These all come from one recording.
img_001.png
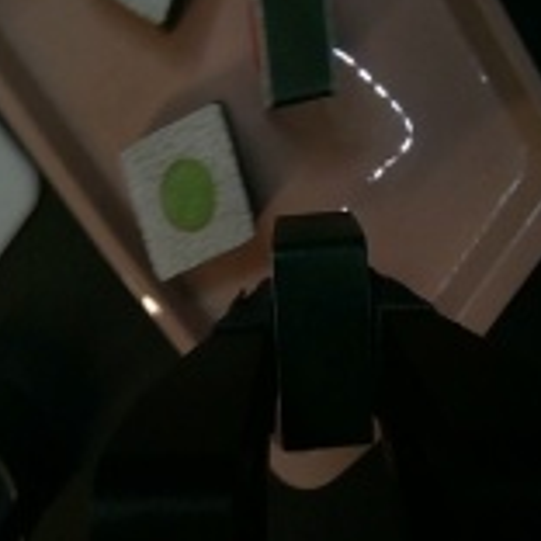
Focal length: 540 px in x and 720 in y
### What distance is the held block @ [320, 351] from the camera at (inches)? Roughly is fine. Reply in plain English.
About 4 inches.

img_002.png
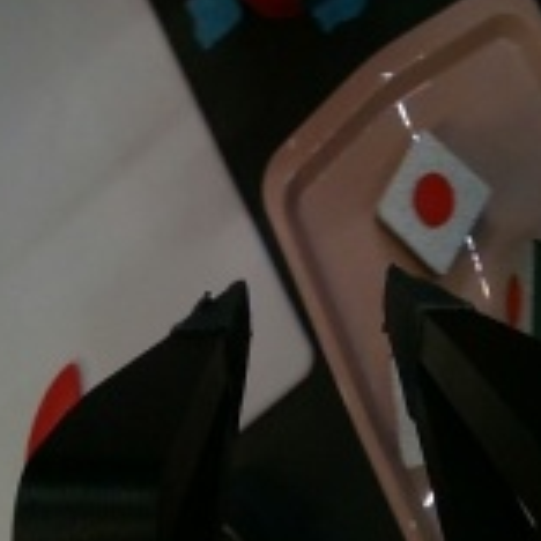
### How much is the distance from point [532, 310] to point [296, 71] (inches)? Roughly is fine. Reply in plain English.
My estimate is 5 inches.

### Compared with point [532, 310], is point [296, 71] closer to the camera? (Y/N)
N

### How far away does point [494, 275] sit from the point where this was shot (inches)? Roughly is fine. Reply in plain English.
It's 10 inches away.

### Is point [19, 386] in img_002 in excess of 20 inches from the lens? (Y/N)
N

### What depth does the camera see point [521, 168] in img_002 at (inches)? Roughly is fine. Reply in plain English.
It's roughly 10 inches from the lens.

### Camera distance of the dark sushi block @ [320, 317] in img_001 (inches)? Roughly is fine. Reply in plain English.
That's 4 inches.

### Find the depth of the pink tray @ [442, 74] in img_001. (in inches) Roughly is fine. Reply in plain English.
Its depth is about 8 inches.

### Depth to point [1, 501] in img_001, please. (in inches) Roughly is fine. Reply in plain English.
Approximately 8 inches.

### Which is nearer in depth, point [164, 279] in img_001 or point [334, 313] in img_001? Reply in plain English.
Point [334, 313] in img_001, I think.

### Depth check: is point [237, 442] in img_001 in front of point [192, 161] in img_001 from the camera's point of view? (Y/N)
Y

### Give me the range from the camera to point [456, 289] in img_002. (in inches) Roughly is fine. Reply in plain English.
It's 10 inches away.

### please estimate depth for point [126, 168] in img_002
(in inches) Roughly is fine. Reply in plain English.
11 inches or so.

